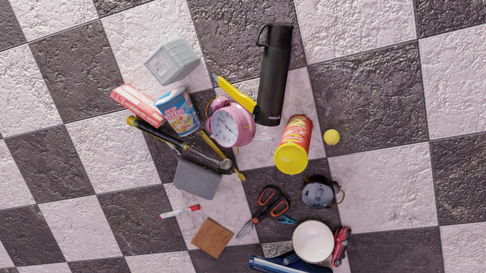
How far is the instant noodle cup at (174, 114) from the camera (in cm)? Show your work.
Opposite edges: (167, 92), (191, 132)
Real size across the view ≈ 12.5 cm
Size in the image = √((191 - 167)² + (132 - 92)²) = 47 px
Focal length ≈ 350 px
Depth = focal length × real size / size in the image = 350 × 12.5 / 47 = 93.1 cm
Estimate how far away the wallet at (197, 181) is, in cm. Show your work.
Opposite edges: (176, 171), (217, 187)
Real size across the view ≈ 13.1 cm
Size in the image = √((217 - 176)² + (187 - 171)²) = 44 px
Depth = focal length × real size / size in the image = 350 × 13.1 / 44 = 104.2 cm
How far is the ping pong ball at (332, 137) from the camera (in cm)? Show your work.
Opposite edges: (323, 137), (340, 137)
Real size across the view ≈ 4.4 cm
Size in the image = 340 - 323 = 17 px
Depth = focal length × real size / size in the image = 350 × 4.4 / 17 = 90.6 cm
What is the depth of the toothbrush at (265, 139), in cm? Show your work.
Opposite edges: (210, 137), (274, 140)
Real size across the view ≈ 17.5 cm
Size in the image = √((274 - 210)² + (140 - 137)²) = 64 px
Depth = focal length × real size / size in the image = 350 × 17.5 / 64 = 95.7 cm
